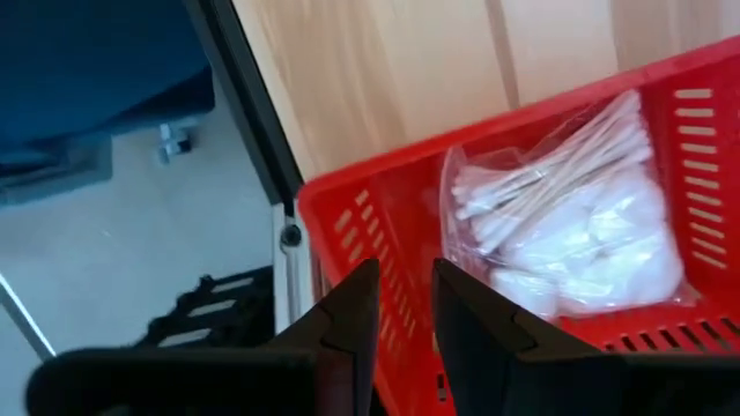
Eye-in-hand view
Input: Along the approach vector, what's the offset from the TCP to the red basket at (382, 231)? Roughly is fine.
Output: 2 inches
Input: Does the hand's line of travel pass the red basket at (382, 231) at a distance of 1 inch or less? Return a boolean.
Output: True
